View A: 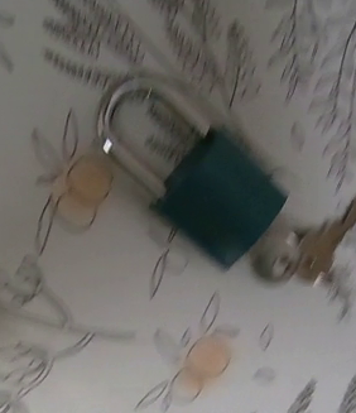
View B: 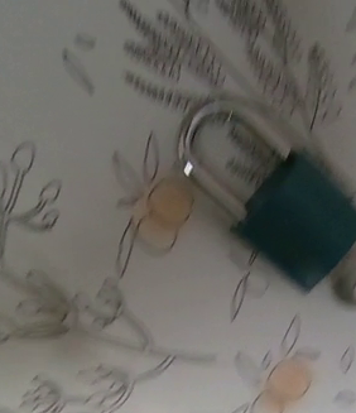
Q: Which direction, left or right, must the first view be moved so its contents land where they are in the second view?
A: Right
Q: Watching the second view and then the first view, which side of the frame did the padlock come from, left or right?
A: Right
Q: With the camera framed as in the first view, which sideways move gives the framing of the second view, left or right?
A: Left
